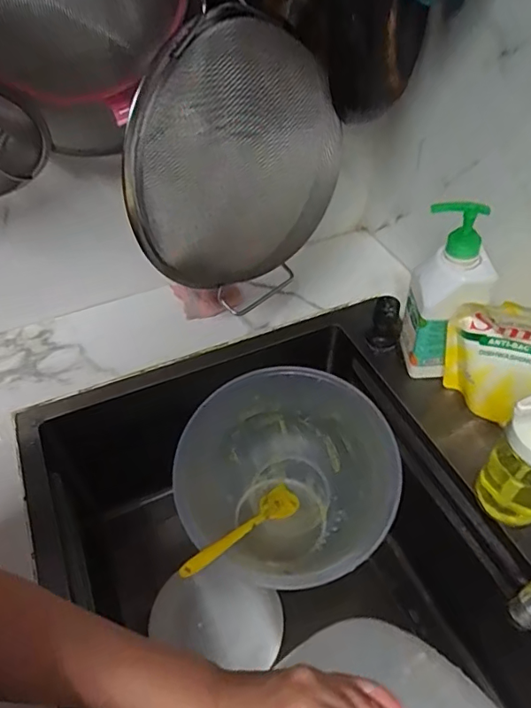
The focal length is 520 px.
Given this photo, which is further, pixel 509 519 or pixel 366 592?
pixel 366 592

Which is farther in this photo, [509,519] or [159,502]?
[159,502]

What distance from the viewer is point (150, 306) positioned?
2.247ft

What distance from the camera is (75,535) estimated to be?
57.4 cm

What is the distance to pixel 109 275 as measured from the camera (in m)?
0.709

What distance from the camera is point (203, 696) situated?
0.328 meters

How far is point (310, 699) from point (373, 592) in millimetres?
349

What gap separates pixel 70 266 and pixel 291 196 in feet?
1.030

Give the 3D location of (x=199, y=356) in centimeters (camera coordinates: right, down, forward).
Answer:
(-7.9, 0.3, 63.2)

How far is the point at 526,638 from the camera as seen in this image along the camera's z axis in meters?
0.568

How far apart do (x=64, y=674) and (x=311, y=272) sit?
56.2cm

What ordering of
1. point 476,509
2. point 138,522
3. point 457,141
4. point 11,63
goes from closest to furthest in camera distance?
point 11,63
point 476,509
point 457,141
point 138,522

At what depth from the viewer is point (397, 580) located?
2.067 feet

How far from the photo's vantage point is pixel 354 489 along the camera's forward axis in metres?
0.649

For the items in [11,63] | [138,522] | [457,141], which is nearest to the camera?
[11,63]

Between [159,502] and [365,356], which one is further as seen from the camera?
[159,502]

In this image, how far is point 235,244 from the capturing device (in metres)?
0.499

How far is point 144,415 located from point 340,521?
28.5 centimetres

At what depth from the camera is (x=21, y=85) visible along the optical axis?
407 millimetres

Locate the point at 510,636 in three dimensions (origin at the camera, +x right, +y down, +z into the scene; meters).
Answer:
(0.268, 0.309, 0.574)

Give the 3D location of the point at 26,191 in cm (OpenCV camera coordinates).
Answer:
(-24.7, -16.8, 54.2)

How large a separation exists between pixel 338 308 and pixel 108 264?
1.012ft

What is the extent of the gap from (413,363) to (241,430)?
0.241 metres
